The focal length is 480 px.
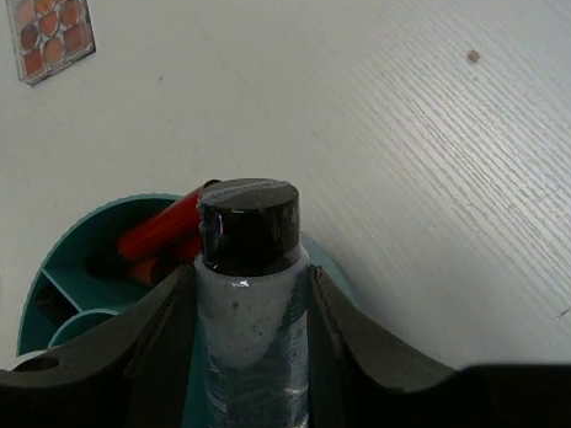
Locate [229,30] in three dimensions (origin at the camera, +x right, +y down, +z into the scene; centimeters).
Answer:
(-3.4, -11.2, 29.4)

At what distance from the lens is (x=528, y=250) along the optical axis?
0.739 ft

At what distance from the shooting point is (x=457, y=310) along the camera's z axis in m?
0.23

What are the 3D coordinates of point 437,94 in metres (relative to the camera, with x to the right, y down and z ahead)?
(0.077, -0.060, 0.246)

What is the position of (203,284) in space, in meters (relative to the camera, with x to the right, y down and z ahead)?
(-0.023, 0.020, 0.136)

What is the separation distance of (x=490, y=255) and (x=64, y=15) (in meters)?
0.32

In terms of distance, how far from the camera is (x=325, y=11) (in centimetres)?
27.1

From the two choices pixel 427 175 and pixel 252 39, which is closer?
pixel 427 175

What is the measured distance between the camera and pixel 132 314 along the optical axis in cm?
10.3

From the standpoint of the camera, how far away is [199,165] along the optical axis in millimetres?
296

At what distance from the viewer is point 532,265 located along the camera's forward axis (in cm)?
22.5

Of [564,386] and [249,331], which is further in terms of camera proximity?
[249,331]

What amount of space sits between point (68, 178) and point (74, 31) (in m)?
0.10

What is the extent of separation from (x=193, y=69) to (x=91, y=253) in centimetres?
14.2

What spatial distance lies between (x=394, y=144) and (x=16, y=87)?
29.1cm

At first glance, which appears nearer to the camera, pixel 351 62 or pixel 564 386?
pixel 564 386

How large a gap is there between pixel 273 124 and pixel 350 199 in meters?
0.06

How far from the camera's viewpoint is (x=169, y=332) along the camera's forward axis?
3.94 inches

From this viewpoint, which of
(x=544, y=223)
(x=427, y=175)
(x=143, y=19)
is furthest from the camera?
(x=143, y=19)

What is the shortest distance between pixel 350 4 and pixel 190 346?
0.21 meters

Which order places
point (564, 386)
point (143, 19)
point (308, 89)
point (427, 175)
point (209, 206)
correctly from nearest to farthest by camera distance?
point (564, 386)
point (209, 206)
point (427, 175)
point (308, 89)
point (143, 19)

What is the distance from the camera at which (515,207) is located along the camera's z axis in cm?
22.9

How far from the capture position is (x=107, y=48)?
330mm
